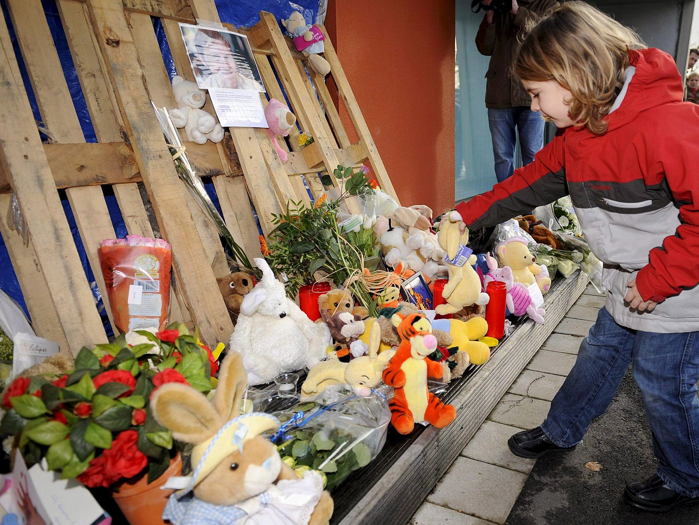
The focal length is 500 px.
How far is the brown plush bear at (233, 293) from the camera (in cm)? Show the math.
Edge pixels: (224, 276), (238, 314)
Physical size ≈ 18.9 cm
Size in the image = sqrt((238 - 224)^2 + (314 - 276)^2) = 40 px
Depth = focal length * physical size / size in the image = 500 * 18.9 / 40 = 236.2 cm
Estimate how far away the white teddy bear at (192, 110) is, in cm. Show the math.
Edge pixels: (173, 76), (206, 141)
Physical size ≈ 36.8 cm
Size in the image = sqrt((206 - 173)^2 + (141 - 76)^2) = 73 px
Depth = focal length * physical size / size in the image = 500 * 36.8 / 73 = 252.1 cm
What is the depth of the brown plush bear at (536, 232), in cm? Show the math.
Edge pixels: (522, 216), (558, 249)
Physical size ≈ 39.1 cm
Size in the image = sqrt((558 - 522)^2 + (249 - 216)^2) = 49 px
Depth = focal length * physical size / size in the image = 500 * 39.1 / 49 = 399.0 cm
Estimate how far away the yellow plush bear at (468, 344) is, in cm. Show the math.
Edge pixels: (475, 316), (475, 364)
Physical size ≈ 22.7 cm
Size in the image = 364 - 316 = 48 px
Depth = focal length * physical size / size in the image = 500 * 22.7 / 48 = 236.5 cm
